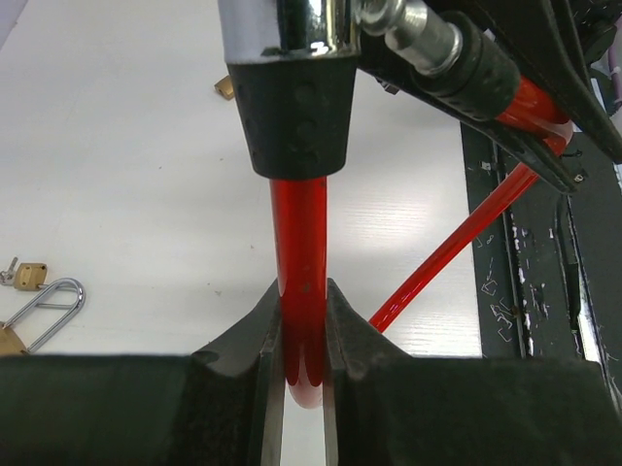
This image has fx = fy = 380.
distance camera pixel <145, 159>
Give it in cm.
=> approximately 48.3 centimetres
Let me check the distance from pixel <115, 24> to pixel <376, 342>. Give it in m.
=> approximately 0.713 metres
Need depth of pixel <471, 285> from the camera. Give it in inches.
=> approximately 15.1 inches
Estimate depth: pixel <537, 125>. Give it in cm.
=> approximately 12.1 centimetres
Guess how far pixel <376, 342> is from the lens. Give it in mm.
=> approximately 86 millimetres
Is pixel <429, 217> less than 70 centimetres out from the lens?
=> yep
